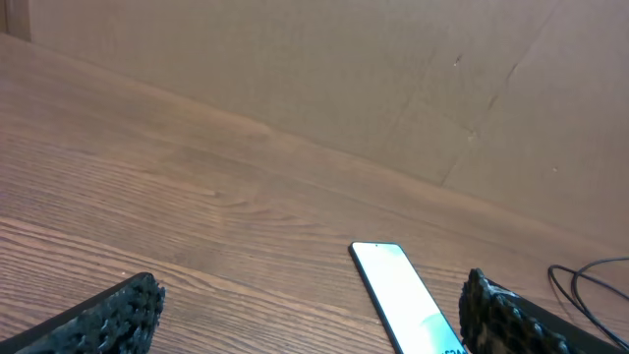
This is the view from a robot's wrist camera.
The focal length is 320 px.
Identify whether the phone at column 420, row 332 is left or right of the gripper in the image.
Right, no doubt.
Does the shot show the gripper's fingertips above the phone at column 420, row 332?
Yep.
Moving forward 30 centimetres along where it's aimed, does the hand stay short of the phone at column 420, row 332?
Nope.
